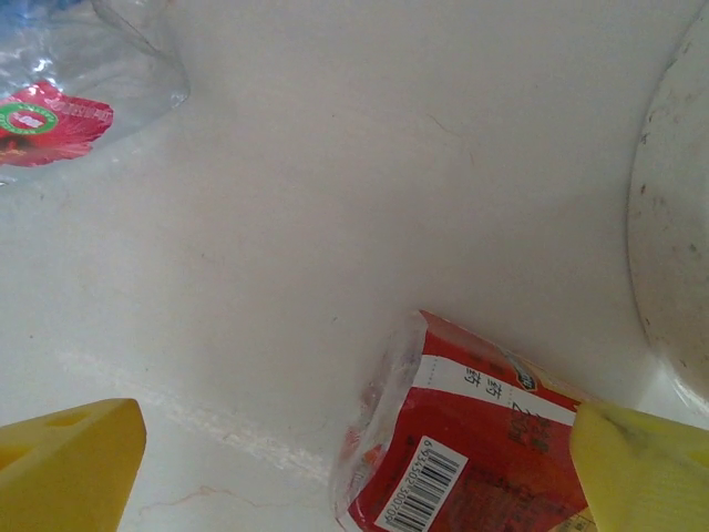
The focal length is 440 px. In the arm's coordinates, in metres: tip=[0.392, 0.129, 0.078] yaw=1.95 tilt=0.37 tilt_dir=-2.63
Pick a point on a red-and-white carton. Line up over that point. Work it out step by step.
Red-and-white carton: pixel (465, 454)
Going straight down, the gripper lands at: (366, 343)
Offset right in the image ≈ 0.024 m
Offset up in the image ≈ -0.008 m
Image right, in the arm's axes = (cos(yaw), sin(yaw)) = (cos(1.95), sin(1.95)) = (-0.370, 0.929)
Image up, in the arm's axes = (-sin(yaw), cos(yaw)) = (-0.929, -0.370)
Move = offset right · image right + offset up · image up = 0.024 · (-0.370, 0.929) + (-0.008) · (-0.929, -0.370) = (-0.001, 0.025) m
New position = tip + move = (0.392, 0.129) + (-0.001, 0.025) = (0.391, 0.154) m
Length of the move = √((-0.001)² + 0.025²) = 0.025 m
Lined up before the move (within 0.02 m)? 0.025 ≥ 0.02, so no
